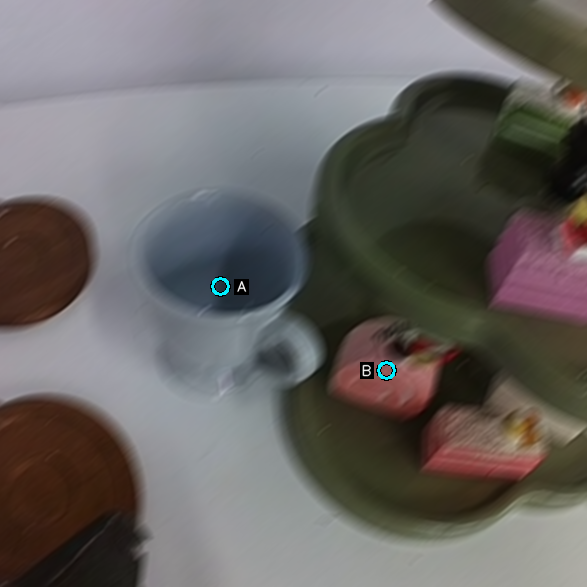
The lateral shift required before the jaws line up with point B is 6 millimeters to the right.
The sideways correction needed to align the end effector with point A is 90 millimeters to the left.
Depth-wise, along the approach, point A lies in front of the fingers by 216 millimeters.
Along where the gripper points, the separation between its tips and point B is 186 millimeters.
